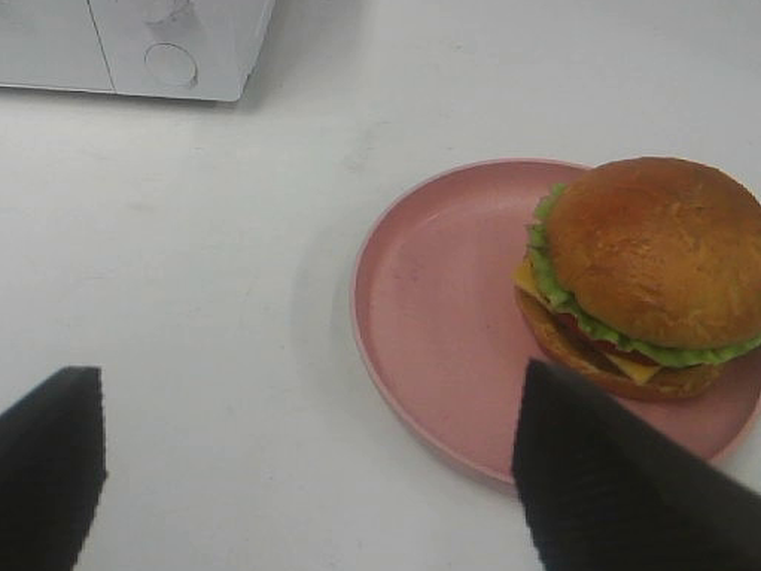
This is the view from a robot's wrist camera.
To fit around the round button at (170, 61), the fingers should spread 3.7cm.
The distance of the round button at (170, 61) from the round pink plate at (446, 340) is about 26.5cm.
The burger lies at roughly 32.5cm from the camera.
